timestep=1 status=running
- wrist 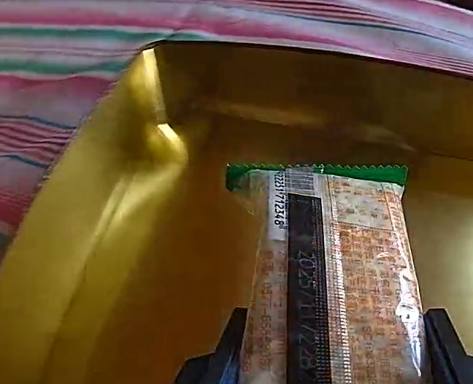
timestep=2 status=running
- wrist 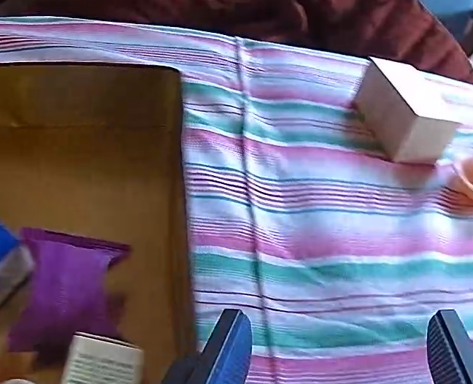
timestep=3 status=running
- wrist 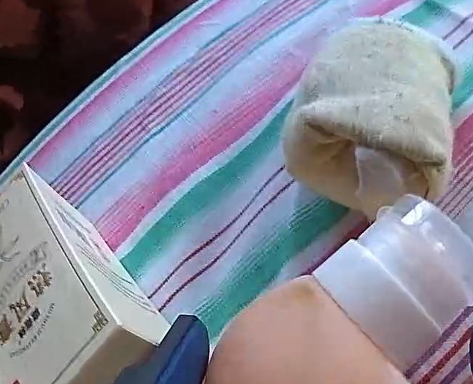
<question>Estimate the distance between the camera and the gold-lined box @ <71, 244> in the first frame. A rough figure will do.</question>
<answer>Its depth is about 7 inches.</answer>
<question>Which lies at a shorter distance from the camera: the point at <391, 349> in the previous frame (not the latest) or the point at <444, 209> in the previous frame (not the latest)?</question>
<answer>The closer one is the point at <391, 349> in the previous frame (not the latest).</answer>
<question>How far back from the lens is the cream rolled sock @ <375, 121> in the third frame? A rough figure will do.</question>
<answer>Around 5 inches.</answer>
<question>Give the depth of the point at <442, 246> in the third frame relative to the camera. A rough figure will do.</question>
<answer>The depth is 4 inches.</answer>
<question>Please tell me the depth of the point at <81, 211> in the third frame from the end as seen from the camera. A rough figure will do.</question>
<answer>Maybe 7 inches.</answer>
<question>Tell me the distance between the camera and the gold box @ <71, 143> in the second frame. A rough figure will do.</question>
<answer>The gold box @ <71, 143> in the second frame sits about 12 inches away.</answer>
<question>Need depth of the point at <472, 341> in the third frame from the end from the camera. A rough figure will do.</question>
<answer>Roughly 6 inches from the viewpoint.</answer>
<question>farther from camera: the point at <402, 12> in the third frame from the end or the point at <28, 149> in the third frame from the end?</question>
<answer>That would be the point at <402, 12> in the third frame from the end.</answer>
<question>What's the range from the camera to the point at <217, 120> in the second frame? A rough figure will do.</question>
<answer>Estimated at 14 inches.</answer>
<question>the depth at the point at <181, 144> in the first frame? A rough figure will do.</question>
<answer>Around 9 inches.</answer>
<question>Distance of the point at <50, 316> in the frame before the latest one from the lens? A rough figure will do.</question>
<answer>Depth: 7 inches.</answer>
